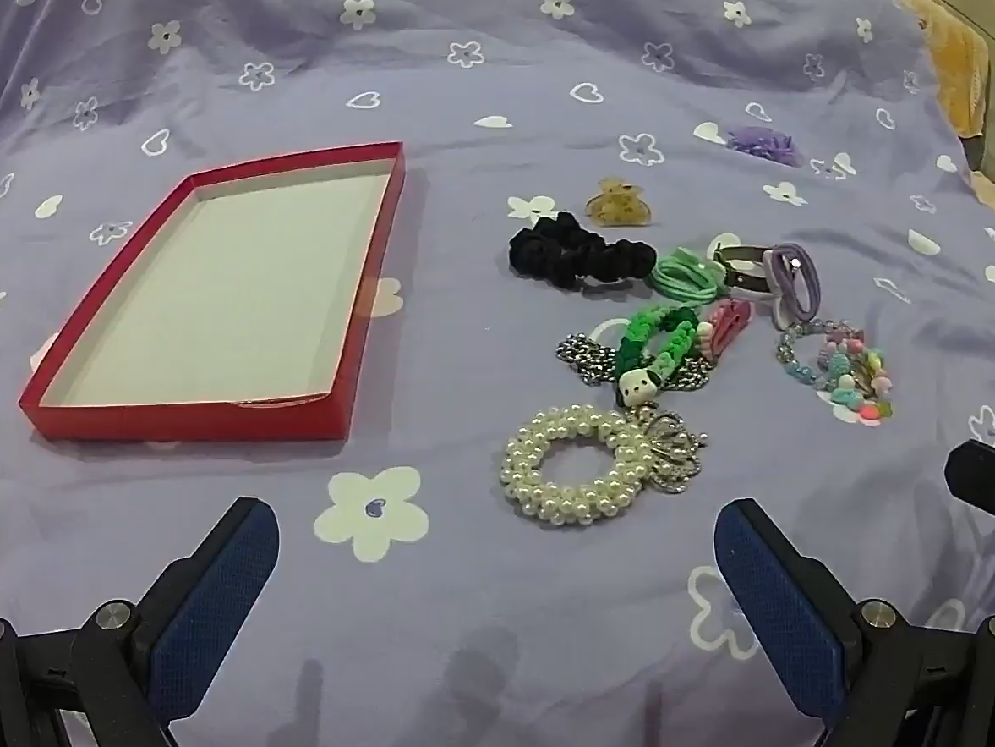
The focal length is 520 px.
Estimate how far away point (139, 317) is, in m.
0.296
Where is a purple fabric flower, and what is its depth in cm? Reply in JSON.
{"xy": [762, 142], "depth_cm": 44.5}
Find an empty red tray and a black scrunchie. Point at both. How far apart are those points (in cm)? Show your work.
Empty red tray: pixel (183, 414), depth ~ 20.8 cm
Black scrunchie: pixel (576, 259), depth ~ 30.5 cm
Difference across the image ~ 20.9 cm
Depth difference = 30.5 - 20.8 = 9.7 cm
Straight-line distance = sqrt(difference across the image**2 + depth difference**2) = sqrt(20.9**2 + 9.7**2) = 23.0 cm
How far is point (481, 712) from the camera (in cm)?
13.4
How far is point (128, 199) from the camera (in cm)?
39.7
